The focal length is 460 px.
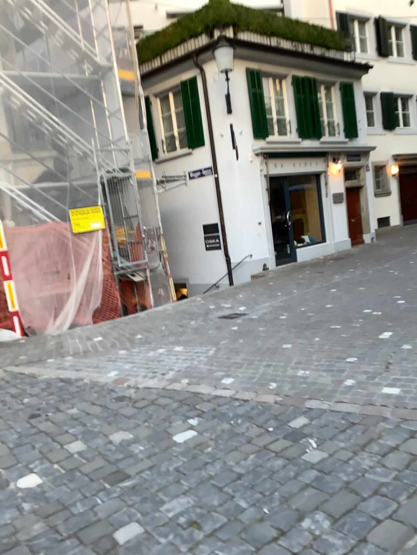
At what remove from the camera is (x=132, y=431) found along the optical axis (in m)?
3.35

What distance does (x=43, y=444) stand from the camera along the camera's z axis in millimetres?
3314

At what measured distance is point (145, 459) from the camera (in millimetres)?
2898

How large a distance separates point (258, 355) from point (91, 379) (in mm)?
1753

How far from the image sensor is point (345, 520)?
2.06 metres

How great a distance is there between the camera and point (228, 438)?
3.04m

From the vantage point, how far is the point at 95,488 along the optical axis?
8.62 feet

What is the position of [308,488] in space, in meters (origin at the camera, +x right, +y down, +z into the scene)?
(0.52, 1.11, 2.35)

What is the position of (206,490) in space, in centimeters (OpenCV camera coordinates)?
(-1, 117, 245)

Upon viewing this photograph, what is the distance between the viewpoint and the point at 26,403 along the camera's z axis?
422 cm

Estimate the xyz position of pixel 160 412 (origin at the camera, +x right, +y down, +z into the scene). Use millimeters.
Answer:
(-373, 1121, 3652)

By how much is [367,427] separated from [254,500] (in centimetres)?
102

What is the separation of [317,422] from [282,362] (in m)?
1.40

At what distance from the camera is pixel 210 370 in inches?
179

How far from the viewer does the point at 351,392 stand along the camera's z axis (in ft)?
11.5
